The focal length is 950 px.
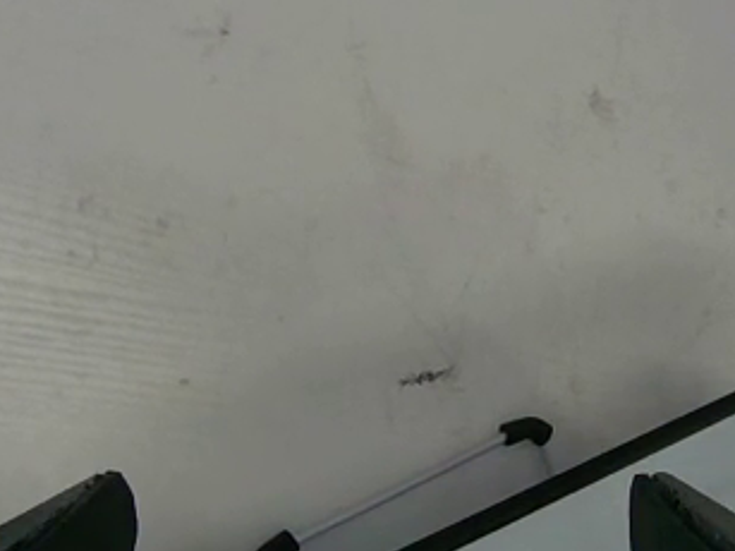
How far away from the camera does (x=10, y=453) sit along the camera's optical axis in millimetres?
352

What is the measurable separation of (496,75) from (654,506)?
1.179ft

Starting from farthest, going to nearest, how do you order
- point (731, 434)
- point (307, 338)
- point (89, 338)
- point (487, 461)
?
point (487, 461), point (307, 338), point (89, 338), point (731, 434)

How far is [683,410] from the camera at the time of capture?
1.591ft

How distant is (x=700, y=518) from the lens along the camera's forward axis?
0.115m

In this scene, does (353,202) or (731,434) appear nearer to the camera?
(731,434)

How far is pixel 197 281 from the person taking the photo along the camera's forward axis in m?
0.392

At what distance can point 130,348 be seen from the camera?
0.377 metres

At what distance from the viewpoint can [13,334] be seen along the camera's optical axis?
360 mm

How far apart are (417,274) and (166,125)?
0.414 feet

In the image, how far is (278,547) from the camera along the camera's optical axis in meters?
0.383

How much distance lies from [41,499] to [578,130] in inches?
12.04

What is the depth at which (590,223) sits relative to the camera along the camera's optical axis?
47.8 cm

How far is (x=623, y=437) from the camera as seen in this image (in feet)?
1.534

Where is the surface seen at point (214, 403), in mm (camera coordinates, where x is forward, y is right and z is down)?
(388, -63, 53)

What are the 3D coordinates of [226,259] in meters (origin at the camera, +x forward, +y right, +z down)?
(0.398, -0.058, -0.006)

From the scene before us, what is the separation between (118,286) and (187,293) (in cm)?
2.8

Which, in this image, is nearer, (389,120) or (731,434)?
(731,434)

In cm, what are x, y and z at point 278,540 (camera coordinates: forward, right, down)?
(38.4, -3.7, 11.0)

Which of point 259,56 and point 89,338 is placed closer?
point 89,338

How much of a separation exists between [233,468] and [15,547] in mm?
283

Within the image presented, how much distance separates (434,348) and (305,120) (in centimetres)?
11.6

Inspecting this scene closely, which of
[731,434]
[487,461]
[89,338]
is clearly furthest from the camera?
[487,461]
